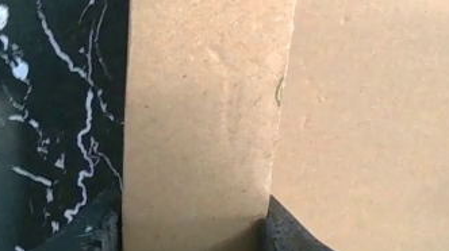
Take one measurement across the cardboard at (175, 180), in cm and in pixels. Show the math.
Physical size ≈ 2.9 cm
Endpoints: (124, 178), (270, 184)
Apparent size = √((270 − 124)² + (184 − 178)²) = 146 px
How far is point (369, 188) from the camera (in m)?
0.272
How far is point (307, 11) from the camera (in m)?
0.244
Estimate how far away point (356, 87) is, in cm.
25.5
